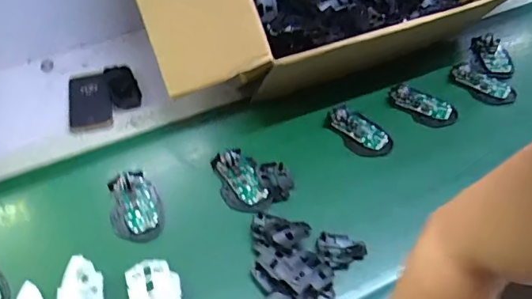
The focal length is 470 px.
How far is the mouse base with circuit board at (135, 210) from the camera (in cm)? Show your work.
Edges: (138, 169), (138, 242)
Actual size ≈ 10.7 cm
Size in pixels = 242 - 169 = 73 px
Depth = focal length * actual size / size in pixels = 470 * 10.7 / 73 = 68.9 cm
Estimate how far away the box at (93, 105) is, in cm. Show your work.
Edges: (90, 74), (90, 129)
Actual size ≈ 9.9 cm
Size in pixels = 129 - 74 = 55 px
Depth = focal length * actual size / size in pixels = 470 * 9.9 / 55 = 84.6 cm
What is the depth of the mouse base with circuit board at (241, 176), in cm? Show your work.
Edges: (225, 149), (255, 213)
Actual size ≈ 10.7 cm
Size in pixels = sqrt((255 - 225)^2 + (213 - 149)^2) = 71 px
Depth = focal length * actual size / size in pixels = 470 * 10.7 / 71 = 70.8 cm
